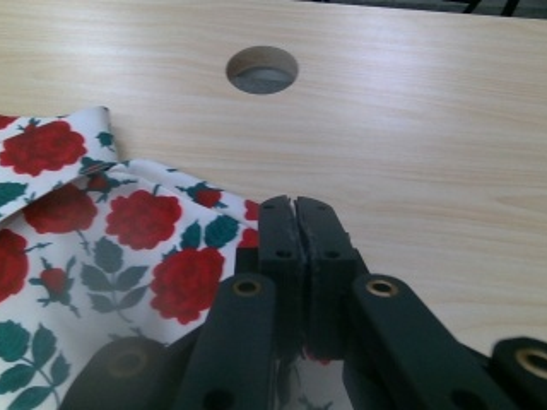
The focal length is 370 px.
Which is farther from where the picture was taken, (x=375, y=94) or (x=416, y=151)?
(x=375, y=94)

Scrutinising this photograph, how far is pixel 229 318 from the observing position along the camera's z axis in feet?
0.20

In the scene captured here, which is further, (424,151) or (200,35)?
(200,35)

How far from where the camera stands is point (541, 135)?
0.23m

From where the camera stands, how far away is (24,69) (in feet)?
0.83

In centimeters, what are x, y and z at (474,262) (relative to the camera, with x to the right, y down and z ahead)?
(9.7, 2.8, 18.4)

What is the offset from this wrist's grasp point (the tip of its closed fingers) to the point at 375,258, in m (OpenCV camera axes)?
(0.045, 0.020, 0.071)

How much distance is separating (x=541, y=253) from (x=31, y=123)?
292 mm

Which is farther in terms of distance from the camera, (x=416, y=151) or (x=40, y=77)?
(x=40, y=77)

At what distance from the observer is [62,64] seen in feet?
0.84

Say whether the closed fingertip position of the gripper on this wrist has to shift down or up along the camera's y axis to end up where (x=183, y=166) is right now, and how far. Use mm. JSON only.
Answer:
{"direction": "up", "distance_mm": 28}

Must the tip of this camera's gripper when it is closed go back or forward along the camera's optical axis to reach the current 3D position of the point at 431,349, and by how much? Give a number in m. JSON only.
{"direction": "back", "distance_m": 0.057}

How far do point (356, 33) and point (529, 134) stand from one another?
134 millimetres

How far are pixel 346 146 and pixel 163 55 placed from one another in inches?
5.78

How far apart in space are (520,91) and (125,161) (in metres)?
0.25

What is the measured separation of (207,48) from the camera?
26.5 cm

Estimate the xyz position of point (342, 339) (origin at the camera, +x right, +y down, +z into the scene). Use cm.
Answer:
(1.5, 2.9, 8.1)

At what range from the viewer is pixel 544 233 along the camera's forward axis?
192 mm

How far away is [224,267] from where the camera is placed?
0.18 metres

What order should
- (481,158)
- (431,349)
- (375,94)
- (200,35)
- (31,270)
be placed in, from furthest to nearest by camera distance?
(200,35) → (375,94) → (481,158) → (31,270) → (431,349)

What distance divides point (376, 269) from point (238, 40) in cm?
19.1

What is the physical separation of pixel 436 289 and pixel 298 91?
0.475ft

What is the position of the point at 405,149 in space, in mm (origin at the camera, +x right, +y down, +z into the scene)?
(77, -32, 219)

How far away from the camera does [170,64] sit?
0.842 ft

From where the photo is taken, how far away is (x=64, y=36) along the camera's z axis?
0.27 m

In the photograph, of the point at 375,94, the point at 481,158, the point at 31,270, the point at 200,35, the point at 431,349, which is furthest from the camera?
the point at 200,35

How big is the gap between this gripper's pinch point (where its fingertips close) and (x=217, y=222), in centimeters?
7.8
